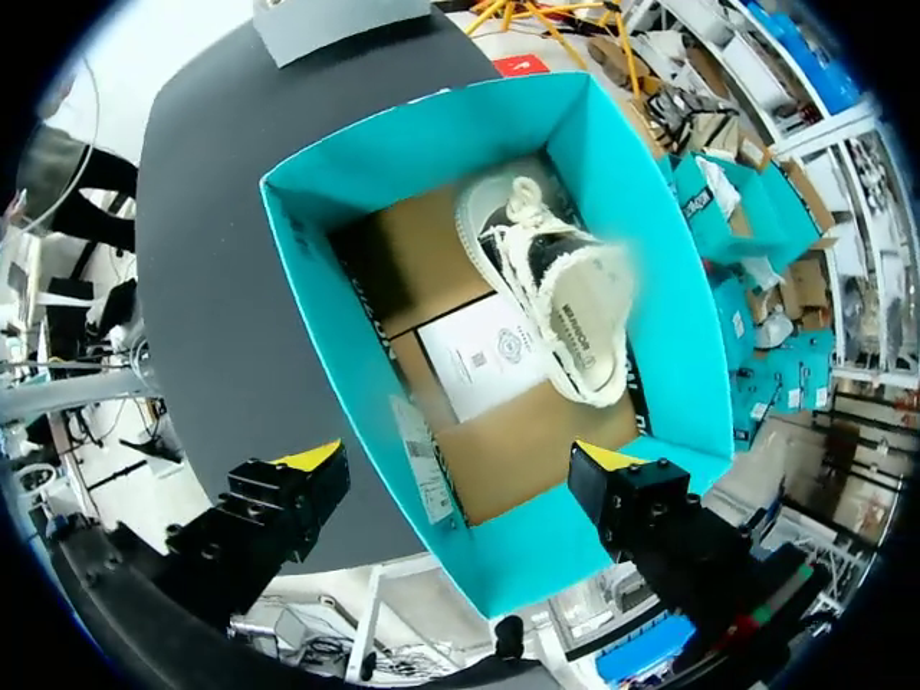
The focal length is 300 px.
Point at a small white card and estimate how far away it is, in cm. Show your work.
Location: (483, 345)
Edge pixels: (464, 308), (508, 400)
Size in pixels = √((508 - 464)² + (400 - 308)²) = 102 px
Real size ≈ 11.4 cm
Depth = focal length × real size / size in pixels = 300 × 11.4 / 102 = 33.5 cm
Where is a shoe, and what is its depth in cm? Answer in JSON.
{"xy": [569, 281], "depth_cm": 29.2}
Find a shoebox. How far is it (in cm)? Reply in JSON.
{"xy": [477, 485], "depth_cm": 32.9}
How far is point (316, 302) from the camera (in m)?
0.185
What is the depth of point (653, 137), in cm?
104.3
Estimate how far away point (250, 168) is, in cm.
29.3
